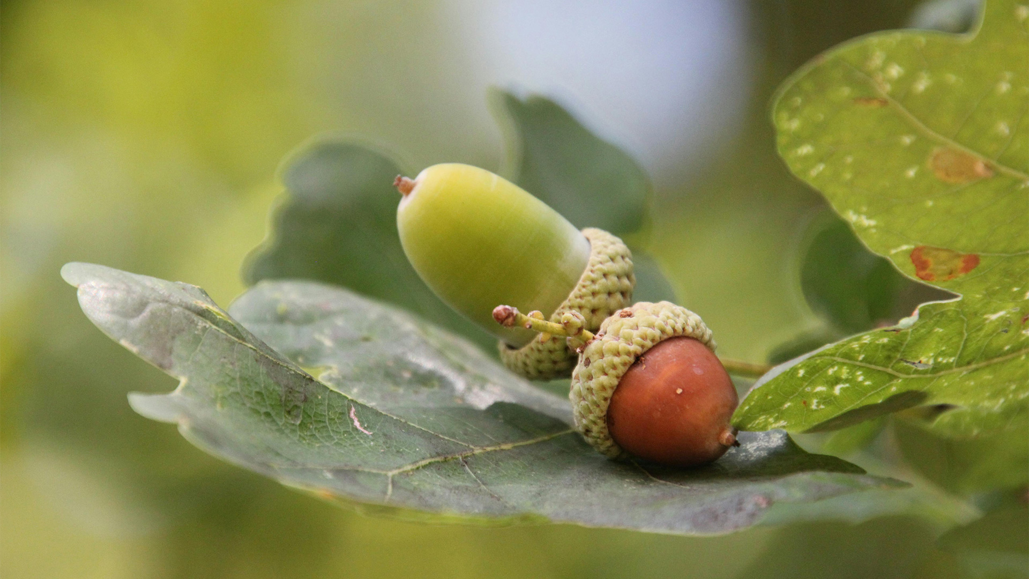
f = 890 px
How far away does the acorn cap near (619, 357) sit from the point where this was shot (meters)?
Roughly 0.119 meters
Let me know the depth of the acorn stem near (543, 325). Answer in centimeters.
Roughly 11.6 centimeters
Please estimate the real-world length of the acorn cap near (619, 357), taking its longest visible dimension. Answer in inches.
Roughly 0.8 inches
